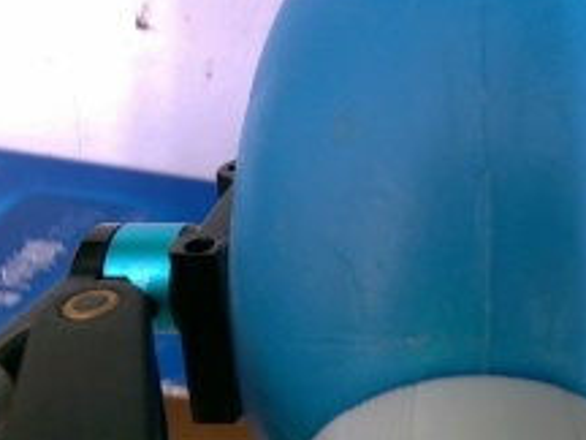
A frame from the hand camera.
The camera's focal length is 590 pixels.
Q1. what depth is the spot at (484, 205) at
a. 0.061 m b. 0.038 m
A1. a. 0.061 m

Q2. Along the viewing direction, how far away is the spot at (489, 264)?
a. 0.060 m b. 0.103 m c. 0.177 m
A2. a. 0.060 m

Q3. what is distance of the spot at (6, 226) to the camera
a. 0.158 m b. 0.292 m c. 0.086 m
A3. b. 0.292 m

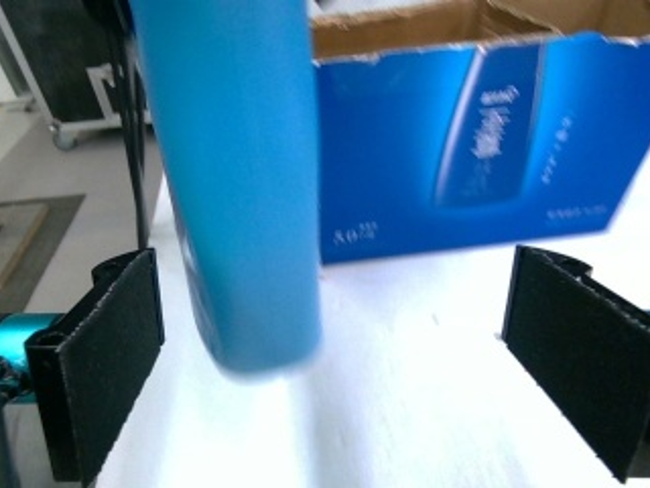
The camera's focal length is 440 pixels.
Q4. what depth is the spot at (447, 389) at
a. 0.566 m b. 1.176 m c. 0.272 m d. 0.131 m
A4. c. 0.272 m

Q5. Along the viewing direction, how far away is the spot at (545, 153)?
a. 1.392 m b. 0.313 m c. 0.660 m d. 0.148 m
A5. b. 0.313 m

Q6. what is distance of the spot at (43, 51) to the camera
a. 1.606 m b. 0.877 m
A6. a. 1.606 m

